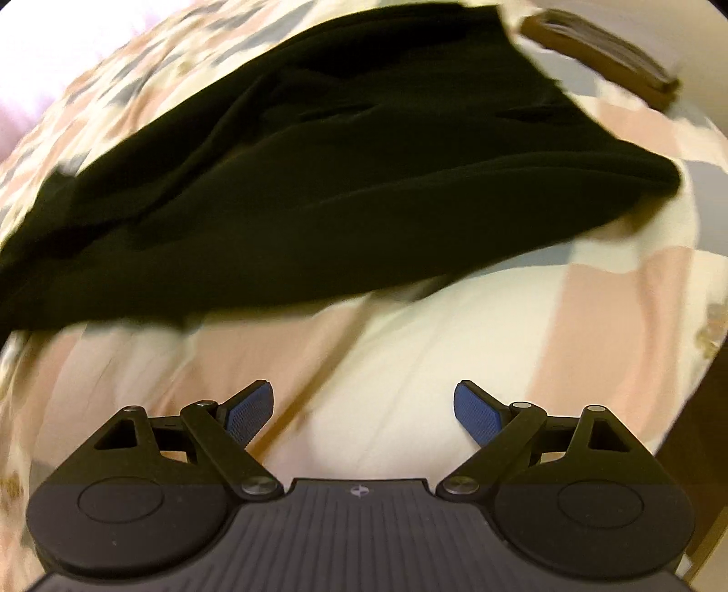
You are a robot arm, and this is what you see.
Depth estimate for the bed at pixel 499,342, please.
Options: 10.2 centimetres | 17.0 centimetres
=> 17.0 centimetres
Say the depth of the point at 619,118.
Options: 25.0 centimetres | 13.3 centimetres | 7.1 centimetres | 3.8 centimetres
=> 25.0 centimetres
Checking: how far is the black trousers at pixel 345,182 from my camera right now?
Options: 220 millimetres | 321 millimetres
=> 220 millimetres
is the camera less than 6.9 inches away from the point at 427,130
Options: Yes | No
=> No
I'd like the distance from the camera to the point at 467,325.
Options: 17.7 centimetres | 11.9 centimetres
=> 17.7 centimetres
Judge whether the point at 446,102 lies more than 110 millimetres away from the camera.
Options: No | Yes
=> Yes
